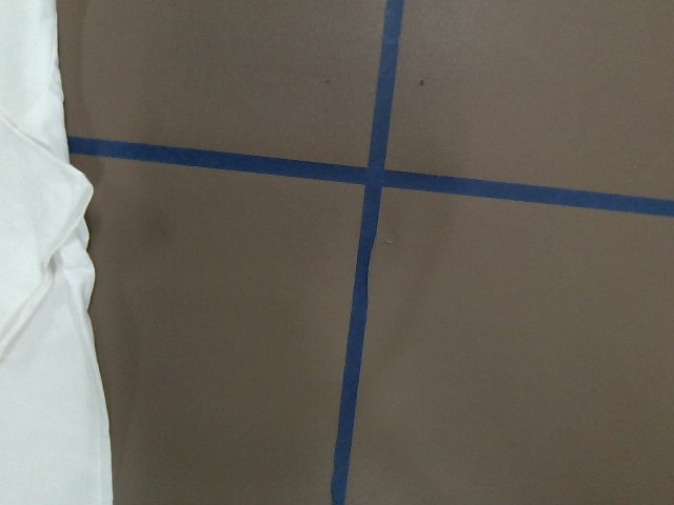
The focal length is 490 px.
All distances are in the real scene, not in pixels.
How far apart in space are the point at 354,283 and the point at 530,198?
0.116 m

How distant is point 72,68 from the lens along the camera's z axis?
0.916 ft

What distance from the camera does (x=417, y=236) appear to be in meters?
0.289

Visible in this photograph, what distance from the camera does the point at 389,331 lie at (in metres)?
0.293

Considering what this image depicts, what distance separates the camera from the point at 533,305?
29.3cm

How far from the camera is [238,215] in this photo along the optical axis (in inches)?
11.27

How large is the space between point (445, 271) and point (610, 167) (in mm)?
115

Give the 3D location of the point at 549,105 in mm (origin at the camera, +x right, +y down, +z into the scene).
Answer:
(123, -85, 285)

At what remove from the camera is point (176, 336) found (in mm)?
291

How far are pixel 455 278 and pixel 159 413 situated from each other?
0.644 feet

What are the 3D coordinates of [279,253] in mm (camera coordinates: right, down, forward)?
(-35, 1, 288)

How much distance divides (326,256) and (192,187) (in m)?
0.088

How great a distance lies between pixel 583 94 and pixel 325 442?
25.8cm

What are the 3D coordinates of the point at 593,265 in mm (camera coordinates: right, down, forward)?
(153, 9, 292)

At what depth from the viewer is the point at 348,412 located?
29.6 cm

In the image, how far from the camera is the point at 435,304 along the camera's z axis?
0.958ft

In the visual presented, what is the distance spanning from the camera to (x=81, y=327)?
283mm

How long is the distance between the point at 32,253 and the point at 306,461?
204mm
